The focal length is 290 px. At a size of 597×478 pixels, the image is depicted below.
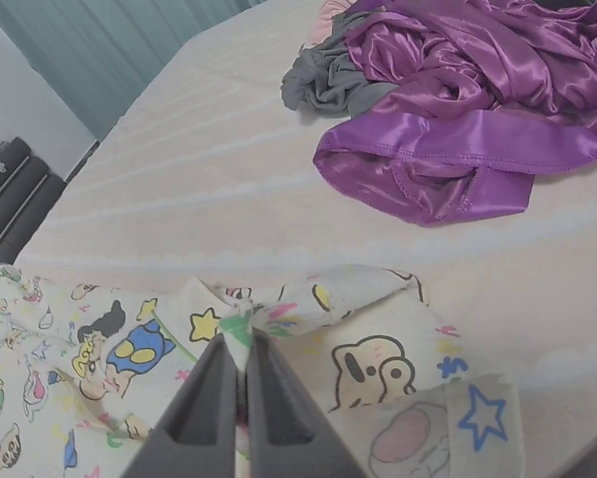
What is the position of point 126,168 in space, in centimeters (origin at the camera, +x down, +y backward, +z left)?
(-10.7, -39.1, 27.3)

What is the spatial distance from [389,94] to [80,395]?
1.037 ft

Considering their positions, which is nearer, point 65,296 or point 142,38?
point 65,296

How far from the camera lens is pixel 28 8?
0.876 metres

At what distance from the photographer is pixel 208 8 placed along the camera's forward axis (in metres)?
1.106

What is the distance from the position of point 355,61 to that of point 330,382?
0.822 ft

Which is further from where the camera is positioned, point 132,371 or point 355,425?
point 132,371

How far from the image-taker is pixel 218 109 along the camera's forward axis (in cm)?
38.6

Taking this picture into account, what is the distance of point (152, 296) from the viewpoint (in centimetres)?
21.5

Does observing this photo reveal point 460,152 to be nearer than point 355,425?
No

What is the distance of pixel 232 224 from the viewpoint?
0.236 m

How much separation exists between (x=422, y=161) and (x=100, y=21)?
75.52 inches

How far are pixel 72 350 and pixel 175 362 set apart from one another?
10.5cm

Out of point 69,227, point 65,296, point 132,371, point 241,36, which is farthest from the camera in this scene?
point 241,36

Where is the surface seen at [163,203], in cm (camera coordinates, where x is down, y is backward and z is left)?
(-3.6, -29.2, 14.9)

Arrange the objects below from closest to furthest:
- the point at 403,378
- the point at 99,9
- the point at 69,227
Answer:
the point at 403,378 → the point at 69,227 → the point at 99,9

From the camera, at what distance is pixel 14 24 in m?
0.921

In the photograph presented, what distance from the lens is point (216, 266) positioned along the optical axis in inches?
8.49

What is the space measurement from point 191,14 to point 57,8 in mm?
909

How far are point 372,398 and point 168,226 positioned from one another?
0.231 meters

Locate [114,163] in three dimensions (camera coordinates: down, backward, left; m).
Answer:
(-0.128, -0.432, 0.329)

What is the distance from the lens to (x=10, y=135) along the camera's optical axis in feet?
3.906

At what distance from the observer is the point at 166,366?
0.151 m
